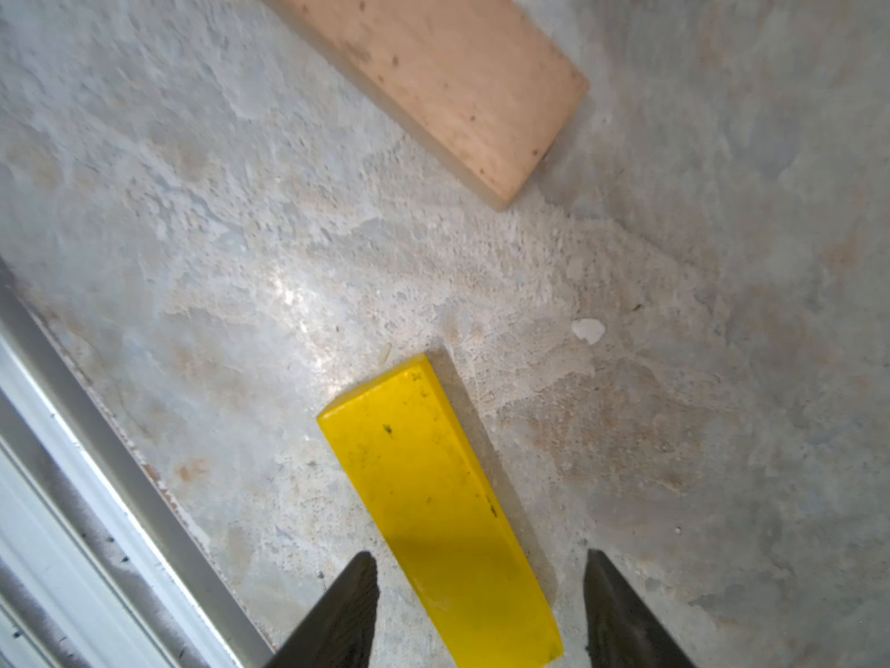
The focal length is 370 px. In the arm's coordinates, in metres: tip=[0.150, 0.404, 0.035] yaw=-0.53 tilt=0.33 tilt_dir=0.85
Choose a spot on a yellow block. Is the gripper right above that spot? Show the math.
Yellow block: pixel (391, 427)
Spot straight below the gripper: (474, 553)
Error right in the picture ≈ -0.021 m
Error up in the picture ≈ 0.034 m
Picture right, in the arm's axes = (cos(yaw), sin(yaw)) = (cos(-0.53), sin(-0.53)) = (0.863, -0.506)
Picture up, in the arm's axes = (-sin(yaw), cos(yaw)) = (0.506, 0.863)
Move = error right × picture right + error up × picture up = -0.021 × (0.863, -0.506) + 0.034 × (0.506, 0.863) = (-0.001, 0.040) m
Goal = tip + move = (0.150, 0.404) + (-0.001, 0.040) = (0.149, 0.444) m
Distance to move = √((-0.001)² + 0.040²) = 0.040 m
Lined up (within 0.02 m)? 0.040 ≥ 0.02, so no
